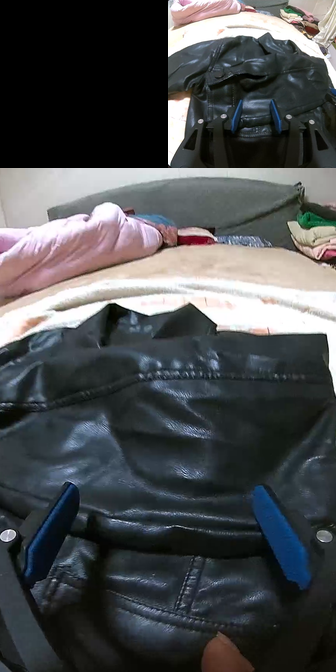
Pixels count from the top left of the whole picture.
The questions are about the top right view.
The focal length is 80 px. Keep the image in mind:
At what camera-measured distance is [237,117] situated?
0.086 m

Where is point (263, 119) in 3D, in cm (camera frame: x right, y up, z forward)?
(1.8, -5.6, 11.4)

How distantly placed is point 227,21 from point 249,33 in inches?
8.19

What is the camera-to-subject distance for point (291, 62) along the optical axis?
184mm

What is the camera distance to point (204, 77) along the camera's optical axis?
5.10 inches

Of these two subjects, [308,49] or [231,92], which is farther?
[308,49]

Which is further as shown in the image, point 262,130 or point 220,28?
point 220,28

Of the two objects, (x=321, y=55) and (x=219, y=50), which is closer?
(x=219, y=50)

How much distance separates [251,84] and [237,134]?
0.270ft

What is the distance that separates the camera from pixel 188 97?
114 millimetres

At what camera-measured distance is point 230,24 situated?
30.0 cm

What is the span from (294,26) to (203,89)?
169.3cm

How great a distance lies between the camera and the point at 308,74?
0.188 metres

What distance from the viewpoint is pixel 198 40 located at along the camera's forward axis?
8.68 inches

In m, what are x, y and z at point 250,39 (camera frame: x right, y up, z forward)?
(-0.005, 0.150, 0.238)

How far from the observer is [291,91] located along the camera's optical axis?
0.160 m

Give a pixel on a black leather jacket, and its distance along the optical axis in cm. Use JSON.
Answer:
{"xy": [256, 72], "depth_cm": 13.7}

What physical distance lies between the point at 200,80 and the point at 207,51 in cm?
8.1
